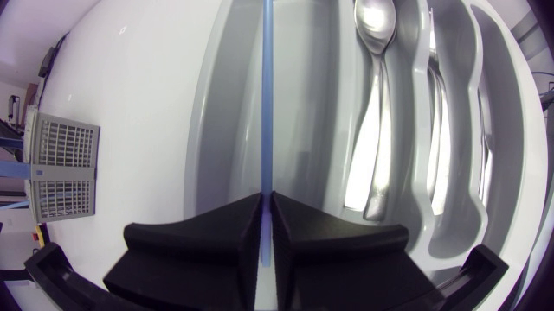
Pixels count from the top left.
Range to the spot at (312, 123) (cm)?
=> around 14.7 cm
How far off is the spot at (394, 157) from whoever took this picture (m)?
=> around 0.128 m
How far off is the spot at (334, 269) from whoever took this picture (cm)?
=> around 3.8 cm
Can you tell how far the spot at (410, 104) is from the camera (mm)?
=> around 115 mm
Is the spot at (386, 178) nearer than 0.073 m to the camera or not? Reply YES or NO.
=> NO
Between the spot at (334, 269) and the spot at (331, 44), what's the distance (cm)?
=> around 15.5 cm
